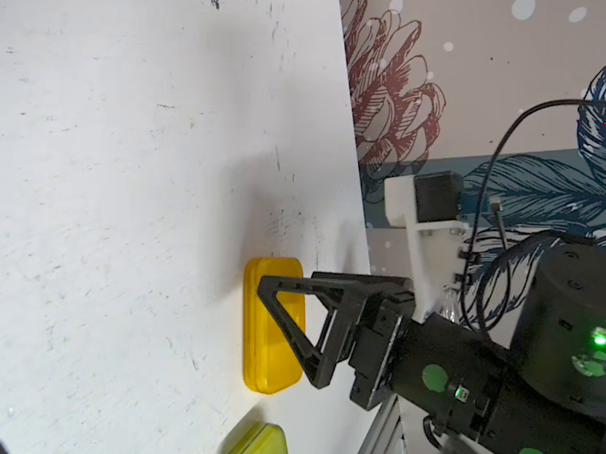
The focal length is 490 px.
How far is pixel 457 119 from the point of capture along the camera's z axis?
2.095 feet

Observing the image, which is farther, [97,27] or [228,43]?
[228,43]

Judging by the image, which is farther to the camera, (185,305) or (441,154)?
(441,154)

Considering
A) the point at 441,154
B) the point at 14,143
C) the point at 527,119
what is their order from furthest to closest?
the point at 441,154 → the point at 527,119 → the point at 14,143

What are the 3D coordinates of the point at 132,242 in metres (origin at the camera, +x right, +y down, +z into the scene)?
(-0.101, 0.008, 0.277)

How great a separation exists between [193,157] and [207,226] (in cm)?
4.8

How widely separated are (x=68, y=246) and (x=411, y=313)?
0.216 meters

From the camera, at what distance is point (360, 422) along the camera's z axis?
2.041ft

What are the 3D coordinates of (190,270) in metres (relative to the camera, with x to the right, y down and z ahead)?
(-0.078, 0.027, 0.328)

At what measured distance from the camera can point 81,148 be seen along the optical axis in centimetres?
24.3

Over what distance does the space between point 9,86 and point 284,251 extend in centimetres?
28.5

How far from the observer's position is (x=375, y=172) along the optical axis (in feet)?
2.298

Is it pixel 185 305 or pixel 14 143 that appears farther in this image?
pixel 185 305

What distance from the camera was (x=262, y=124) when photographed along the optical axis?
0.420m

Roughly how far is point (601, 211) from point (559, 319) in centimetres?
38.7

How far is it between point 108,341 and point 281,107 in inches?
10.58

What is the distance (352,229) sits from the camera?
618 mm

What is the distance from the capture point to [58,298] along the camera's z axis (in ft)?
0.751

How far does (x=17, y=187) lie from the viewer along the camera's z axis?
0.683 ft

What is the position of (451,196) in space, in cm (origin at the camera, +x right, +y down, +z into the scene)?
(9.2, -2.0, 33.7)

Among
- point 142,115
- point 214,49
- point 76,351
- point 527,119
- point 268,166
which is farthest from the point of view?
point 527,119

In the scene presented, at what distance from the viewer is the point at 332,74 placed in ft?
1.886

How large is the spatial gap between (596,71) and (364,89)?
0.253m
